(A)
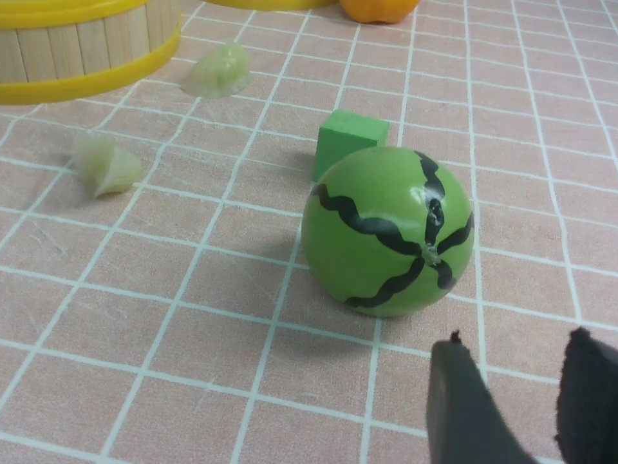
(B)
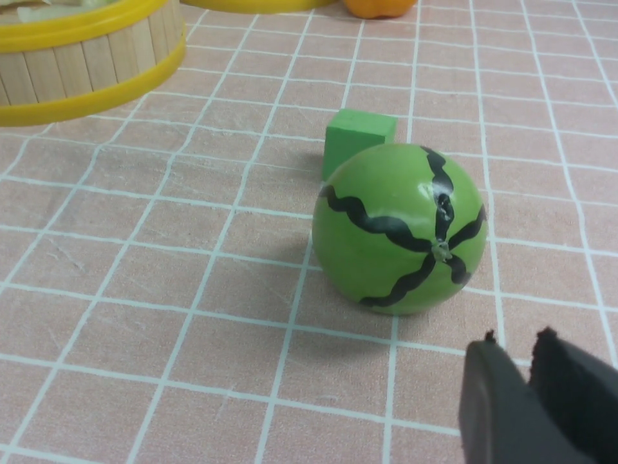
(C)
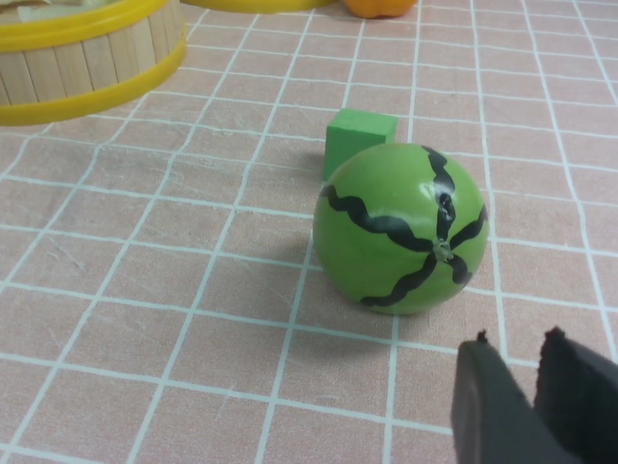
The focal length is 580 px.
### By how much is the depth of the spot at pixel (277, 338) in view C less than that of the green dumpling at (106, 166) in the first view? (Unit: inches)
2.3 inches.

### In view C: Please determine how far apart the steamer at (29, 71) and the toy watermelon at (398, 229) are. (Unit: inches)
About 11.2 inches.

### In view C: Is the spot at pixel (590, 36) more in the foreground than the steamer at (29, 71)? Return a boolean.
False

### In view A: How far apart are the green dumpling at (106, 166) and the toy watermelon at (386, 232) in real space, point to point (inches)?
About 7.0 inches.

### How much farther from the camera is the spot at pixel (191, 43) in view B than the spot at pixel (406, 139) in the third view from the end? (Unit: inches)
3.9 inches.

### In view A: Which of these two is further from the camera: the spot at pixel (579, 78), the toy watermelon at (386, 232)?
The spot at pixel (579, 78).

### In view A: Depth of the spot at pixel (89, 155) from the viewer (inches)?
About 13.6 inches.

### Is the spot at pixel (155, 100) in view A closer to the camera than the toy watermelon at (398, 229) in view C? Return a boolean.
False

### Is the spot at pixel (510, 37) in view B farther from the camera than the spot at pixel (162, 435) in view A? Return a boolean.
True

